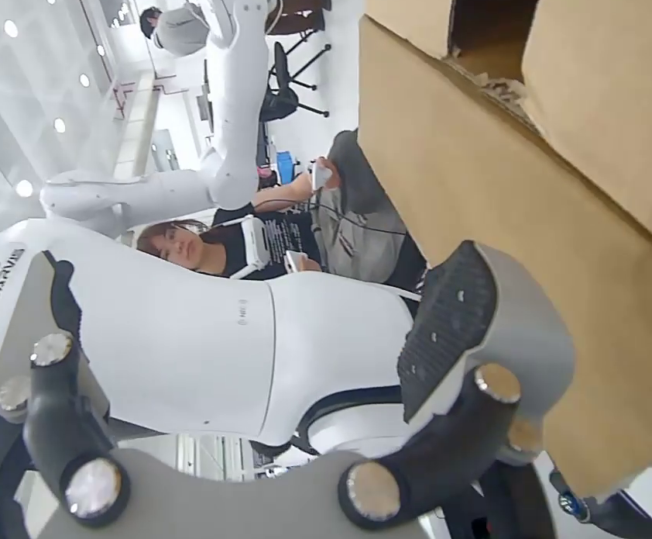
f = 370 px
(1) Tell me the distance from the viewpoint to the surface at (213,315).
a: 8.2 in b: 3.8 in c: 17.7 in d: 38.5 in
Solution: c
(2) camera to the surface at (340,117) distance pls
a: 111.3 in b: 65.7 in c: 38.8 in
Solution: a
(3) What depth does the camera see the surface at (413,57) at?
a: 8.4 in b: 4.8 in c: 2.7 in
Solution: a
(4) For this image, is the surface at (155,533) less than 1 in away from the camera?
a: No b: Yes
Solution: a
(5) Report the depth value at the surface at (252,222).
a: 83.9 in b: 42.3 in
Solution: b
(6) Range to the surface at (49,387)?
a: 1.5 in b: 0.9 in c: 2.6 in
Solution: c
(7) Compute the depth of the surface at (216,432) in camera coordinates.
a: 31.3 in b: 54.2 in c: 18.1 in
Solution: c
